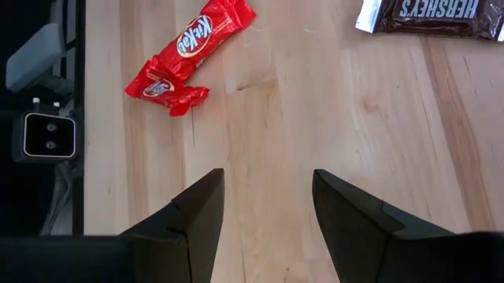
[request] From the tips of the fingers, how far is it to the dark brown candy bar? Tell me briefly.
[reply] Close to 125 mm.
